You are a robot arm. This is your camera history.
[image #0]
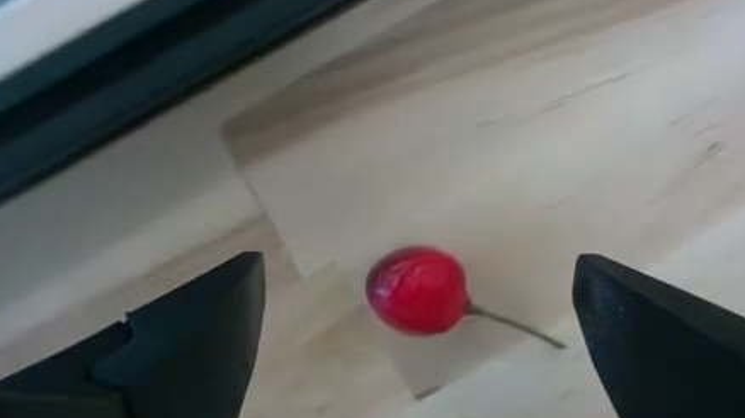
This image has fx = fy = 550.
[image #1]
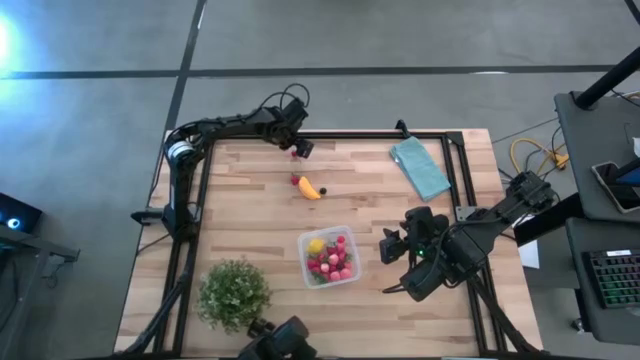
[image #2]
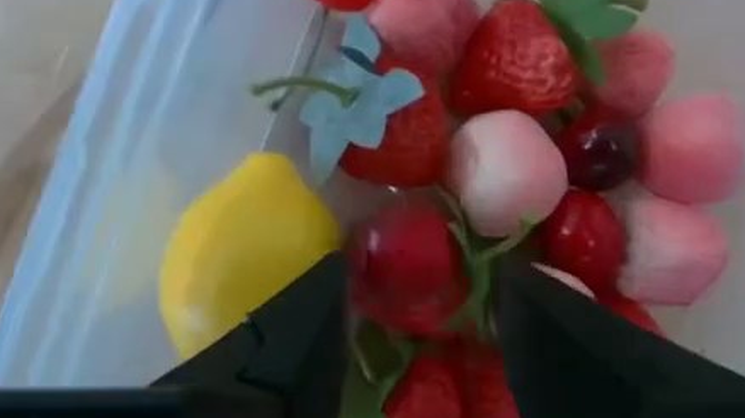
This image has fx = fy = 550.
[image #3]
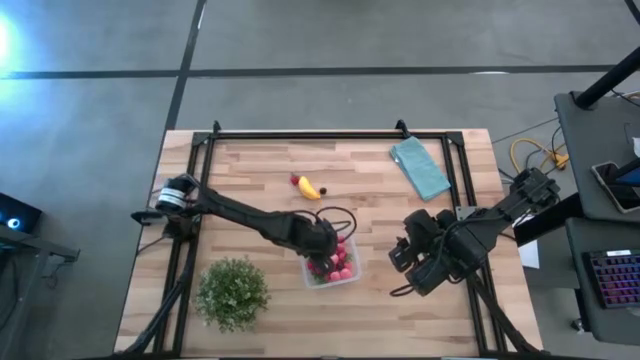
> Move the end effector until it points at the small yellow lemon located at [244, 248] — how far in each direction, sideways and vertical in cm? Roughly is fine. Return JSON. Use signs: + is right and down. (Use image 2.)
{"right_cm": -4, "down_cm": 0}
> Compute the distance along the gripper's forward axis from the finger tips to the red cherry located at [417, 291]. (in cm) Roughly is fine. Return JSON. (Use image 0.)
{"answer_cm": 1}
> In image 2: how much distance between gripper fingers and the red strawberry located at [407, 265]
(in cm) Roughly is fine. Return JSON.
{"answer_cm": 2}
